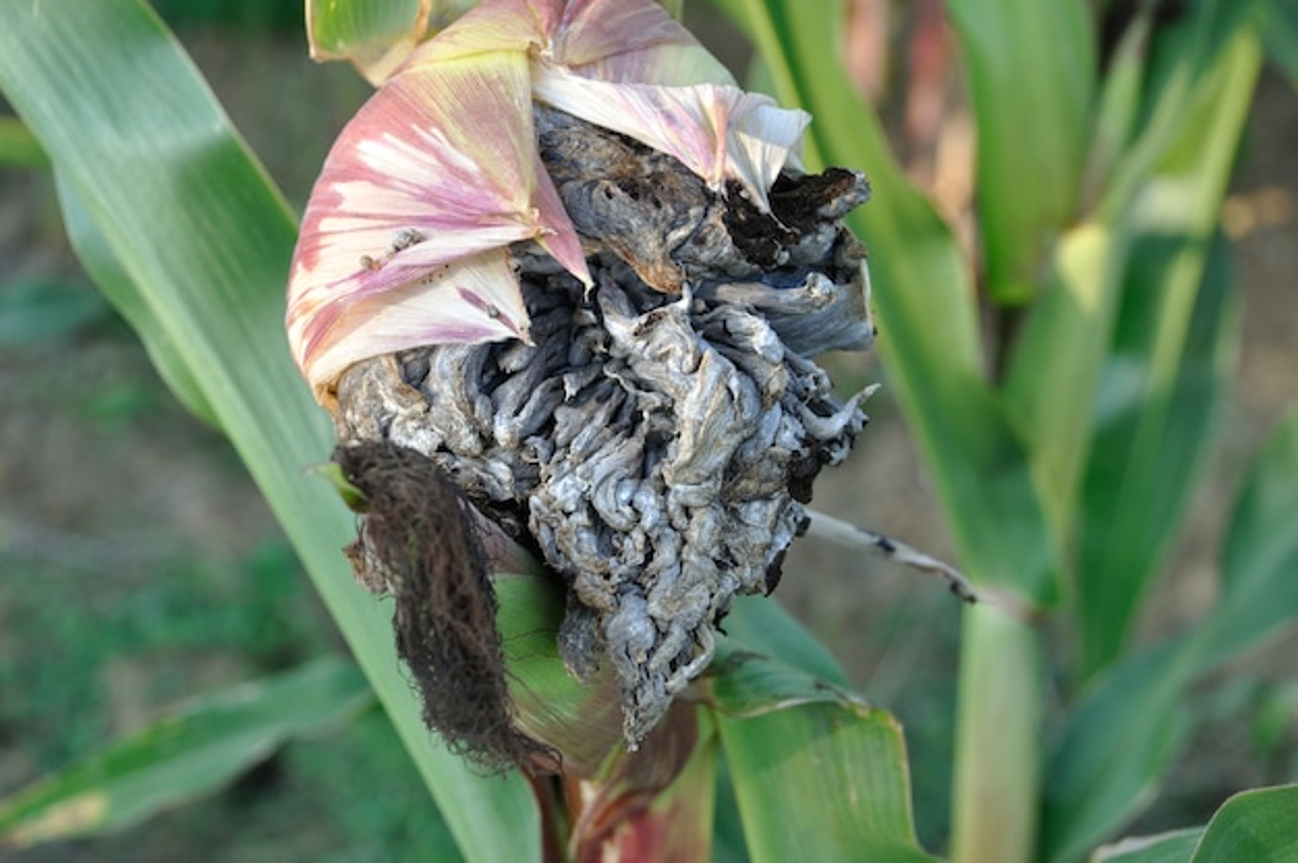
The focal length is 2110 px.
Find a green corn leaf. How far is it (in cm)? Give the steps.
Pixel: (1164, 362)
Opposite edges: (1089, 673), (1245, 19)
Apparent span = sqrt((1245 - 1089)^2 + (673 - 19)^2) = 672 px
Actual span ≈ 27.0 cm
Depth = focal length * actual span / apparent span = 2110 * 27.0 / 672 = 84.8 cm
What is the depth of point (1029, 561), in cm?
69.9
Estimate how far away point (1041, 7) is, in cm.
70.1
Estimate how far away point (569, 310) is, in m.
0.433
